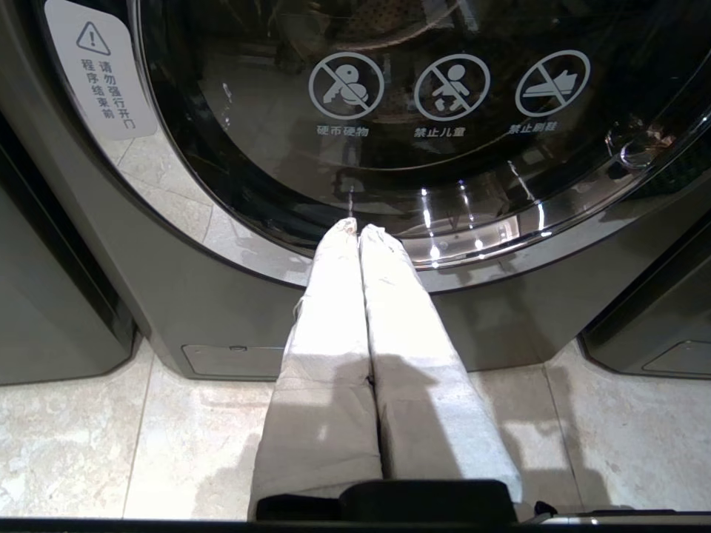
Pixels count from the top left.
Distance of the point at x=576, y=437 relative to the floor at pixel x=24, y=443 in meters? Just the number.

0.869

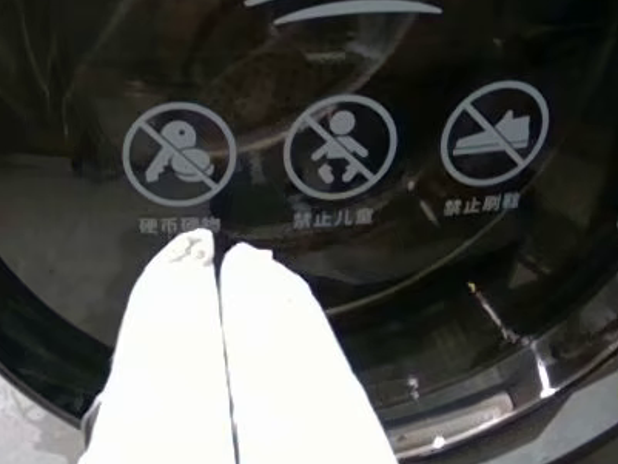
Distance of the point at x=410, y=273 relative to the point at x=11, y=413 in meters? Just the number.

0.222

